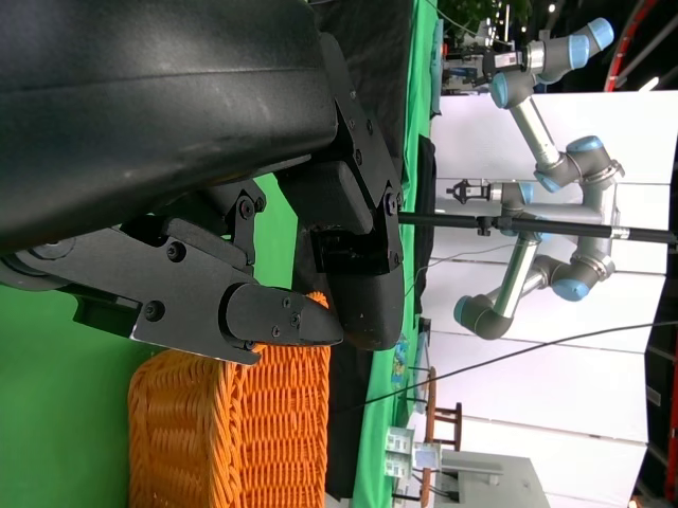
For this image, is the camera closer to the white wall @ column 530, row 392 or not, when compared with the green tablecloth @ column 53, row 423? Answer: no
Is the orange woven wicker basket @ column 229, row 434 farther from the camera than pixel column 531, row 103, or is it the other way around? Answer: pixel column 531, row 103
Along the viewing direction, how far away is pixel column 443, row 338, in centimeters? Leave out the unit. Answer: 216.6
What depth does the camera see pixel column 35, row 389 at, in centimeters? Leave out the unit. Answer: 19.8
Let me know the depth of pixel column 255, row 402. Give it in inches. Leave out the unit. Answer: 15.2
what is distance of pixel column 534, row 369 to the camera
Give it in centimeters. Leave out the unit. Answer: 207.6
